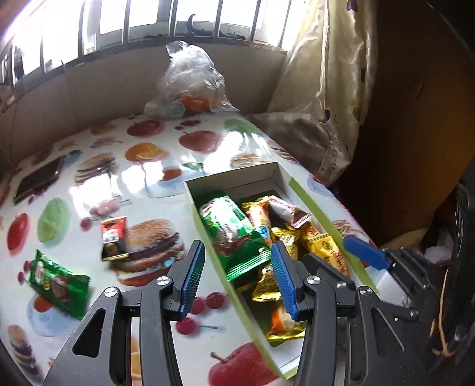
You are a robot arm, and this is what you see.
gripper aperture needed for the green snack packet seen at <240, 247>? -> 46 millimetres
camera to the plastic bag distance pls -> 366 millimetres
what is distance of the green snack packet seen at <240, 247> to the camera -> 177 millimetres
